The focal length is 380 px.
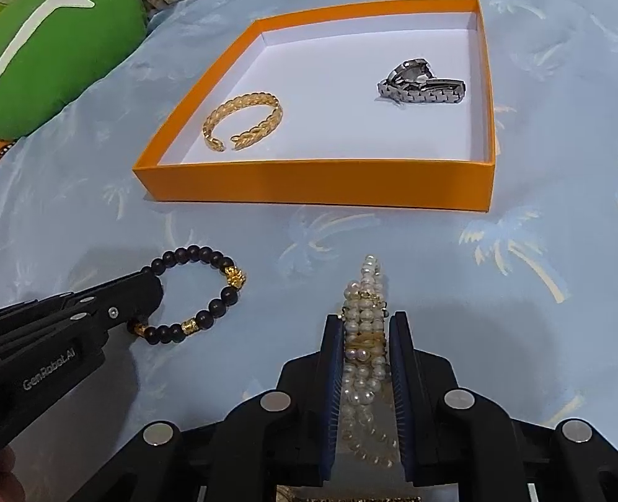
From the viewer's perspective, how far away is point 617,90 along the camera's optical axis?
182 mm

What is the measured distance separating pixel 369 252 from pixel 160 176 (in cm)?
13.6

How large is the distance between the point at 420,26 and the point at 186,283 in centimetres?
27.4

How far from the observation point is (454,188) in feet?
0.526

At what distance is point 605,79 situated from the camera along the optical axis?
18.9cm

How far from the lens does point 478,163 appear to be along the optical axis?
0.145m

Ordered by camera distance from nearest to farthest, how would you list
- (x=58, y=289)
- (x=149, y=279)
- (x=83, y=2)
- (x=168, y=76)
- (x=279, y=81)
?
(x=149, y=279), (x=58, y=289), (x=279, y=81), (x=168, y=76), (x=83, y=2)

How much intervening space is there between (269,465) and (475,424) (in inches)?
1.62

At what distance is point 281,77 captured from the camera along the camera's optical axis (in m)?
0.294

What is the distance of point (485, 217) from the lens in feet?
0.539

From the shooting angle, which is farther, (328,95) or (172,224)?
(328,95)

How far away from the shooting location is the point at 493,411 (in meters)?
0.067

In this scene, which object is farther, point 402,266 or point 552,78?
point 552,78

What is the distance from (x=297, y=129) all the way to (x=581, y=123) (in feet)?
0.597

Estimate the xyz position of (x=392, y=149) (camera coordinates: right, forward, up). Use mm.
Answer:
(47, 210, 58)

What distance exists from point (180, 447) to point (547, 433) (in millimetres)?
77

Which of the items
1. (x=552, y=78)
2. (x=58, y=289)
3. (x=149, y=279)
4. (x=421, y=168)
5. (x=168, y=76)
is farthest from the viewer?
(x=168, y=76)

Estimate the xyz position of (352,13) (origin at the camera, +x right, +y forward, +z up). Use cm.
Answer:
(3.2, 29.1, 20.8)

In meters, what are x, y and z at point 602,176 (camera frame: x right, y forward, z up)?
(0.151, 0.154, 0.038)

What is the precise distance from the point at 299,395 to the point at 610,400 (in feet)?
0.377

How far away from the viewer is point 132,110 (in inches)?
14.26

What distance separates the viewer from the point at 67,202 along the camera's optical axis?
29.4 cm
